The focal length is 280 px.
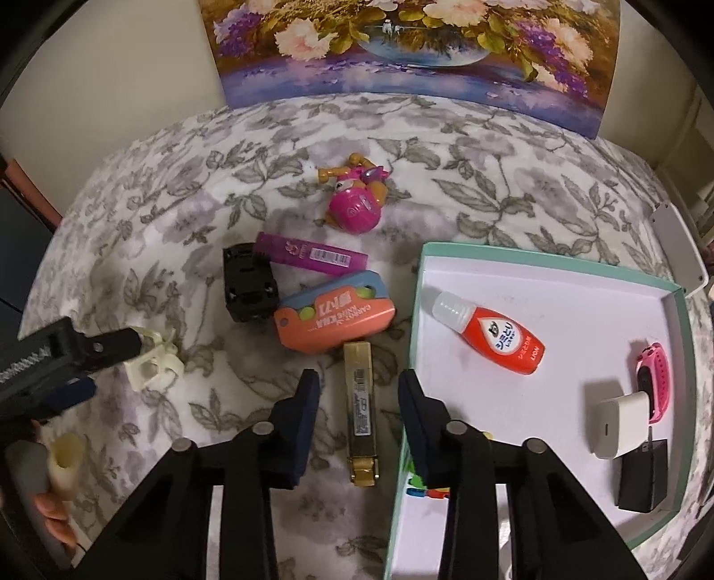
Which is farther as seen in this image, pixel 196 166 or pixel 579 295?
pixel 196 166

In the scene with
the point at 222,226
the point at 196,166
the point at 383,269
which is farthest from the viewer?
the point at 196,166

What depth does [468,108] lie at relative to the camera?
26.0 cm

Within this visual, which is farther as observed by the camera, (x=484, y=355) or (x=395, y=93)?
(x=395, y=93)

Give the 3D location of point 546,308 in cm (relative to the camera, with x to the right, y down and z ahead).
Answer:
(13.4, 0.2, 15.9)

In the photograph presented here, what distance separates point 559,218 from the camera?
7.40 inches

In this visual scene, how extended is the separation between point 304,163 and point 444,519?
30.1cm

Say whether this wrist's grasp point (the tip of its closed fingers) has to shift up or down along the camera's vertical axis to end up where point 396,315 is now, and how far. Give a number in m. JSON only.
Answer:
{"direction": "up", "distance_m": 0.031}

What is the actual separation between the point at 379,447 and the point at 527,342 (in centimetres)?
10.5

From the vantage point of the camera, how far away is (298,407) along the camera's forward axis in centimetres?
9.2

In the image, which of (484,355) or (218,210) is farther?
(218,210)

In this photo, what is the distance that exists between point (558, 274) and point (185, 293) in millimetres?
293

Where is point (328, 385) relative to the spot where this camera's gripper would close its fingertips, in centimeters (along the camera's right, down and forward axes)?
(-1.8, 1.1, 3.2)

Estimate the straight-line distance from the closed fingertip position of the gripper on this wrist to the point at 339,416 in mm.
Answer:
39

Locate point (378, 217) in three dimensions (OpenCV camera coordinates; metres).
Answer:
(0.016, -0.062, 0.182)

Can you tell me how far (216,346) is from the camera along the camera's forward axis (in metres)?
0.179

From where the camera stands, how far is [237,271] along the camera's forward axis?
16.9cm

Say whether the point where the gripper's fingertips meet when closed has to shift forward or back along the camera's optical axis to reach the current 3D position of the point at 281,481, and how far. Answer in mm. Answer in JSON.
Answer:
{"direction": "back", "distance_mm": 64}

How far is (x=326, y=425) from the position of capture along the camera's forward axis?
0.152 metres

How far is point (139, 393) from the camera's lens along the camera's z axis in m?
0.170

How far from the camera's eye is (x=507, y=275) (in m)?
0.170

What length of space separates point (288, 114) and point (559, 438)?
43.6 cm

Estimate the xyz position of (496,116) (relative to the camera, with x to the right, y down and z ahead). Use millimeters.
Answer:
(179, -241, 252)

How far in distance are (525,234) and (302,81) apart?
0.350 metres

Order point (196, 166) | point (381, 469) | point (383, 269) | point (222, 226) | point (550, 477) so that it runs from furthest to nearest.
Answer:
point (196, 166)
point (222, 226)
point (383, 269)
point (381, 469)
point (550, 477)

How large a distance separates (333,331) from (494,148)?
248 mm

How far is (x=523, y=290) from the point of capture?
16.6 centimetres
